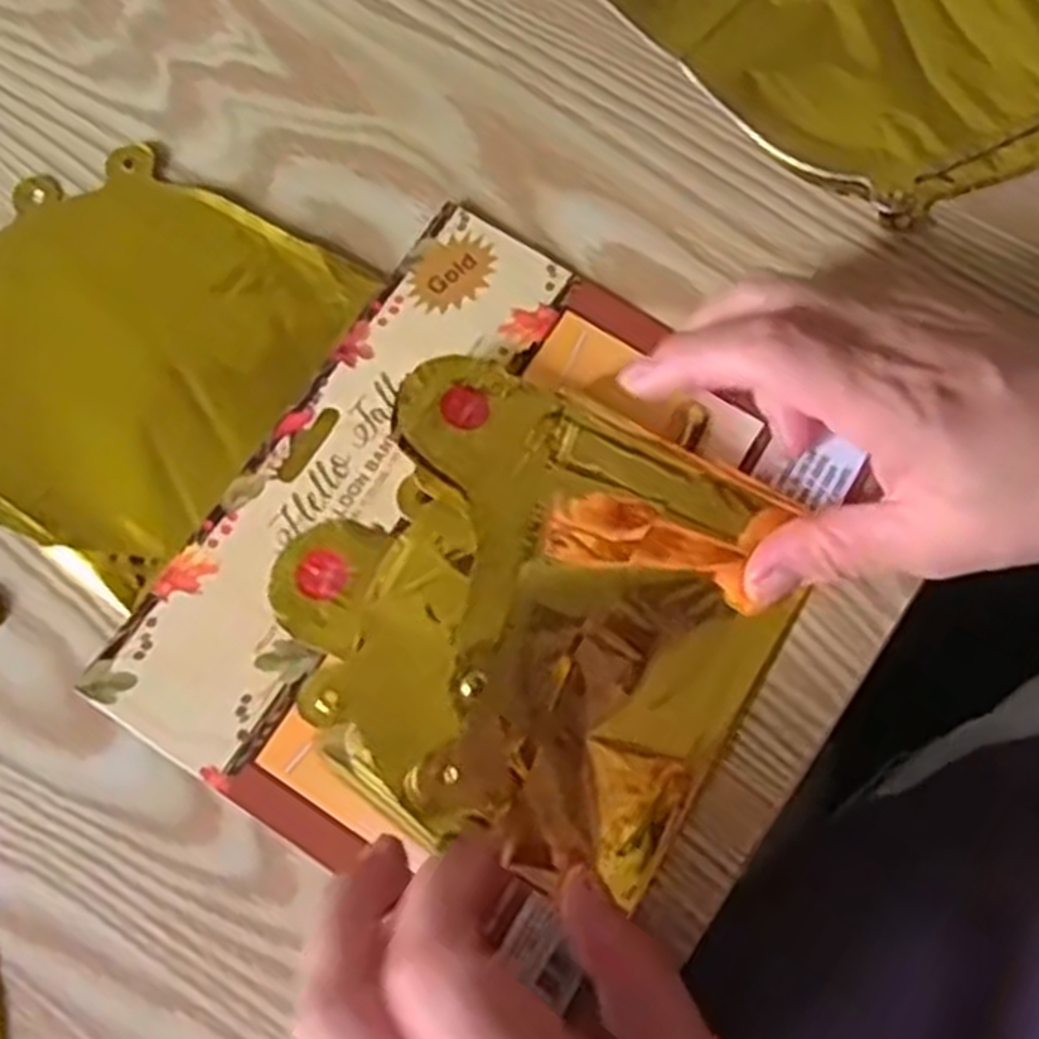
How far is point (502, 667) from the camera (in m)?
0.30
